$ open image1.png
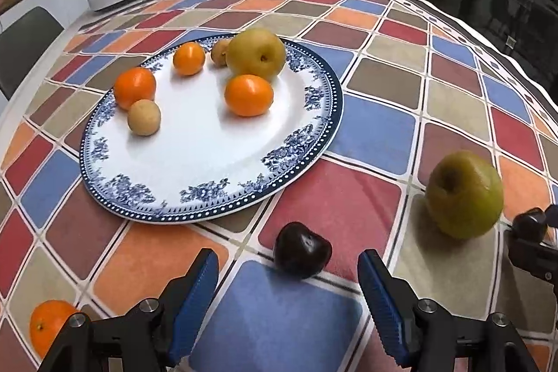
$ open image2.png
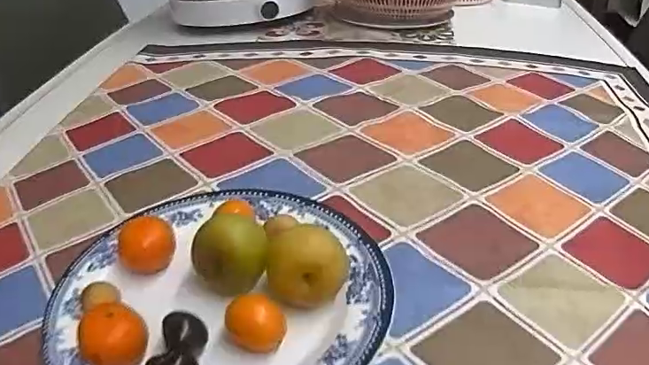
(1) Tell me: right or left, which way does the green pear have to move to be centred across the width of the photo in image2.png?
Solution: right
